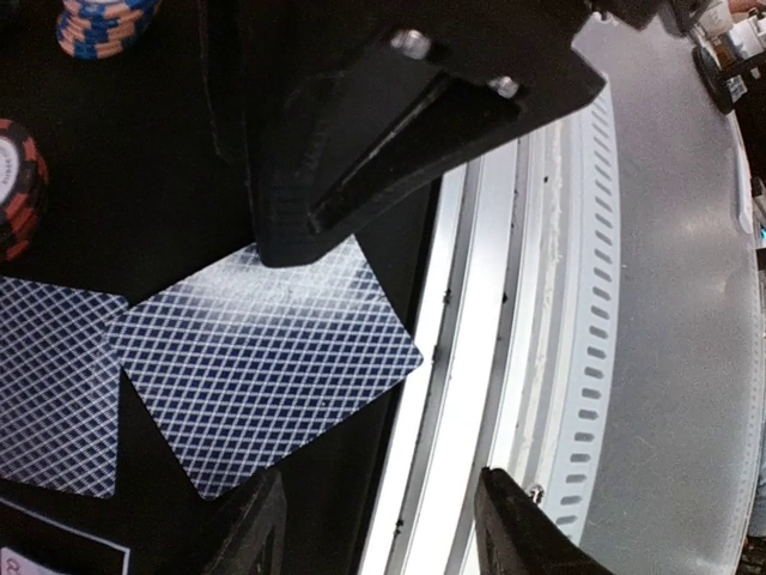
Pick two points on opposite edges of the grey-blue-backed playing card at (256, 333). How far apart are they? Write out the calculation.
Physical size ≈ 6.4 cm
Edges: (215, 263), (316, 435)
Size in the image = √((316 − 215)² + (435 − 263)²) = 199 px
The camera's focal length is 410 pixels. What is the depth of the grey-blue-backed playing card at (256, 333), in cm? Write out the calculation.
Distance = focal length × physical size ÷ size in the image = 410 × 6.4 ÷ 199 = 13.2 cm
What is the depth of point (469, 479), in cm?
14.9
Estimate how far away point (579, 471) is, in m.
0.175
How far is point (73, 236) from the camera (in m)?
0.103
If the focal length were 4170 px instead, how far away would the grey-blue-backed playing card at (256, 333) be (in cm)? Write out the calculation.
Distance = focal length × physical size ÷ size in the image = 4170 × 6.4 ÷ 199 = 134.1 cm
